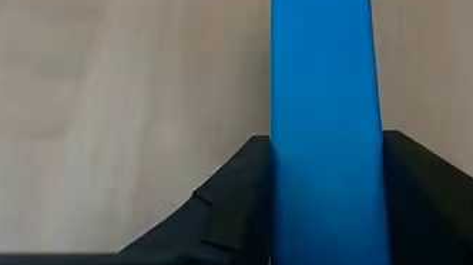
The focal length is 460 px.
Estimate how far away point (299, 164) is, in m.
0.10
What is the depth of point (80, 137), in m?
0.12
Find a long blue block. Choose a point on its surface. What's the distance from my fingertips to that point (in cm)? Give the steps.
Where the fingertips would meet: pixel (315, 165), depth ≈ 11.0 cm
Long blue block: pixel (331, 238), depth ≈ 9.1 cm
Forward = object depth - fingertip depth = 9.1 - 11.0 = -1.9 cm
Right of the fingertips ≈ 0.1 cm
Down from the fingertips ≈ 1.1 cm
Total distance = sqrt(forward^2 + right^2 + down^2) = sqrt((-1.9)^2 + 0.1^2 + 1.1^2) = 2.2 cm
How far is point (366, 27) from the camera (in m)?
0.11
